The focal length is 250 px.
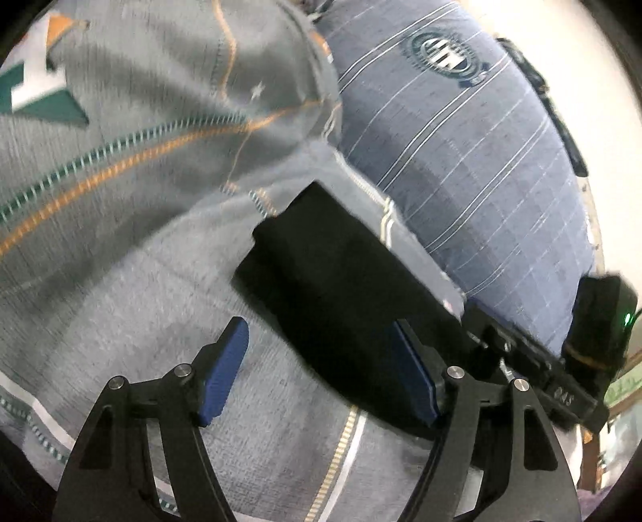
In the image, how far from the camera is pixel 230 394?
0.103 metres

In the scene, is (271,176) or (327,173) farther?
(327,173)

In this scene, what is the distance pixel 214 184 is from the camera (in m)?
0.164

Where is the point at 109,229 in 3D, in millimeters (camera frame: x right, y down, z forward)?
(-97, -16, 84)

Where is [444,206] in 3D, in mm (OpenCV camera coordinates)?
(226, -101, 390)

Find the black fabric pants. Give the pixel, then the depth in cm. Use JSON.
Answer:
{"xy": [345, 289], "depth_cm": 14.7}

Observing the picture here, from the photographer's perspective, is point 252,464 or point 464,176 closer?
point 252,464

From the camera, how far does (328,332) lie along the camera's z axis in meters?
0.133

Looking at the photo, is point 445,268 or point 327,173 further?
point 445,268

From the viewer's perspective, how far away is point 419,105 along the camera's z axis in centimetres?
32.2

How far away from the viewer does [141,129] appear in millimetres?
79

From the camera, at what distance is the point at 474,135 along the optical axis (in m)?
0.328

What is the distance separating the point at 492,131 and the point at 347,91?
0.273m

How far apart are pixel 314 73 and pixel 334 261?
0.213 m

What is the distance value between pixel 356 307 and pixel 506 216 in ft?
1.429

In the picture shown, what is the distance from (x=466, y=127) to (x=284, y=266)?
1.357 ft

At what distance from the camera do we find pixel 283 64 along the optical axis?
0.516 feet

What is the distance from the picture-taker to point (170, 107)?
0.292 ft
